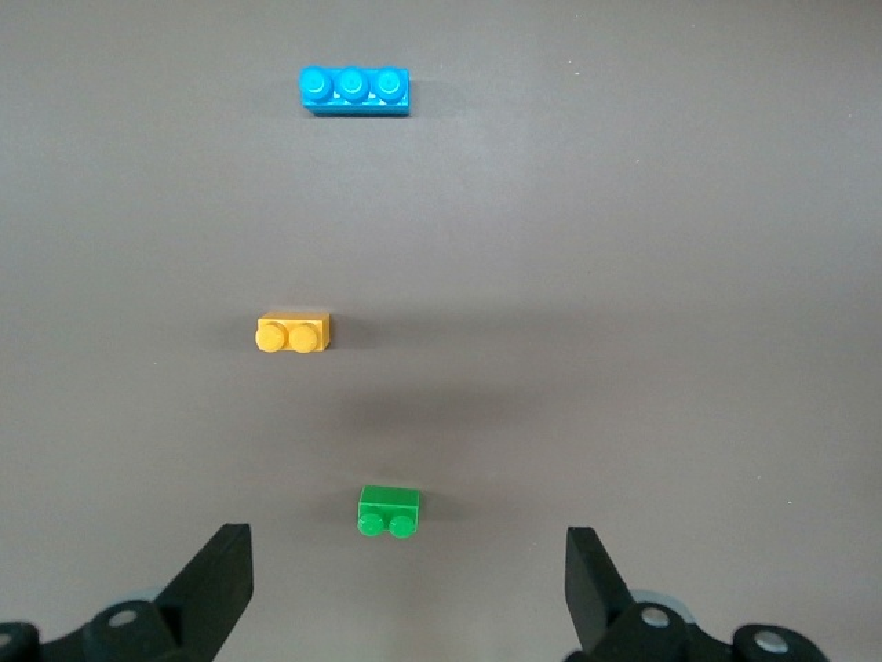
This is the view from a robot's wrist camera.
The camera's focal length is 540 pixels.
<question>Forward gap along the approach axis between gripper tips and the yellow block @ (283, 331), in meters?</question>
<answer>around 0.341 m</answer>
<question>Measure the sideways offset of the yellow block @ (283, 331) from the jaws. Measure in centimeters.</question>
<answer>left 14.2 cm</answer>
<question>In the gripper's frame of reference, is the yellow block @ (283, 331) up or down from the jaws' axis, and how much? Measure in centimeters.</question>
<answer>up 3.7 cm</answer>
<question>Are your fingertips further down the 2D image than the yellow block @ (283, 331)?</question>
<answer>yes</answer>
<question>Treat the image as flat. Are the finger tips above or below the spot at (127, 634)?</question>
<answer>above</answer>
